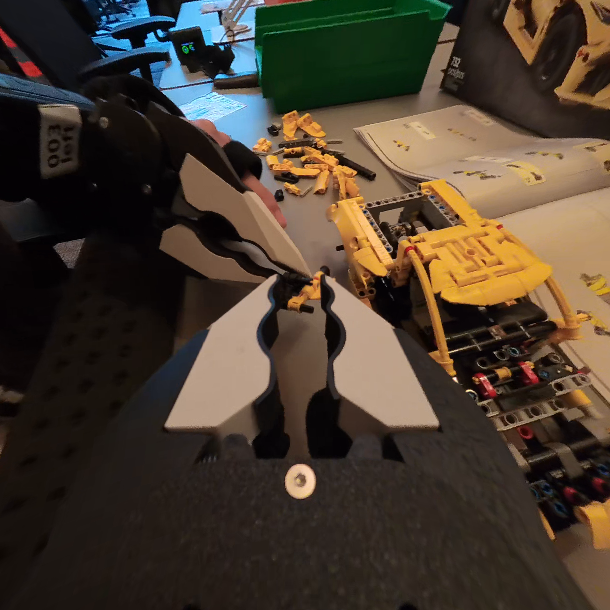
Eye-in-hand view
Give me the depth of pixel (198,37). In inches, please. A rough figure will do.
Around 25 inches.

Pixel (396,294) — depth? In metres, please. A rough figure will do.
The depth is 0.19 metres.

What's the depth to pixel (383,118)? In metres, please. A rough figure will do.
The camera is 0.42 metres from pixel (383,118).

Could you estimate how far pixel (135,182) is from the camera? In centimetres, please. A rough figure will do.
16 centimetres or so.

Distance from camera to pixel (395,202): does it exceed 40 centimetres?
No

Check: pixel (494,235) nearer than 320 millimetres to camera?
Yes

